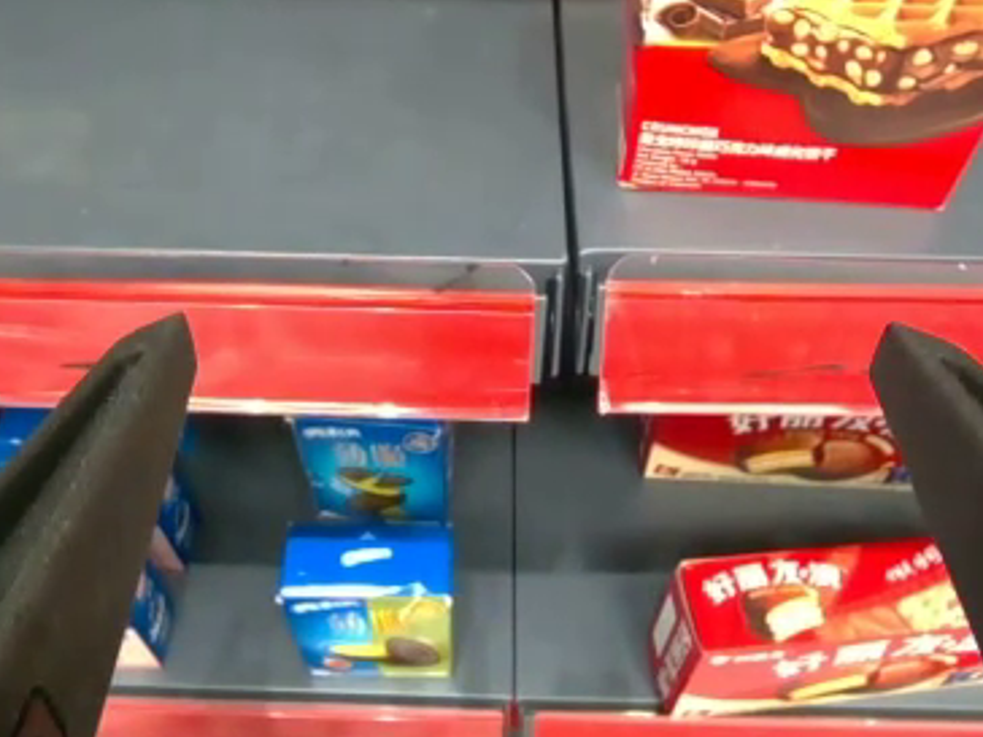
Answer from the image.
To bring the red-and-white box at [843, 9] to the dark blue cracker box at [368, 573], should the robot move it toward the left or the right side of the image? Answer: left
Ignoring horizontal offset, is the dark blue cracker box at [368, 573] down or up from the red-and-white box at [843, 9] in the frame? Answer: down
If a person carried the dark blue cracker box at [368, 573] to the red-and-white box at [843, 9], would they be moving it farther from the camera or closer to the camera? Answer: closer
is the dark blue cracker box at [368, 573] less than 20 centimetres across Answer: Yes
